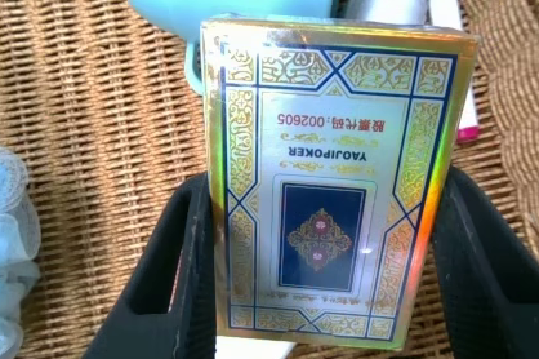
Edge to edge, how wide is the gold-trimmed playing-card box? Use a full sentence.
The gold-trimmed playing-card box is roughly 6.1cm across.
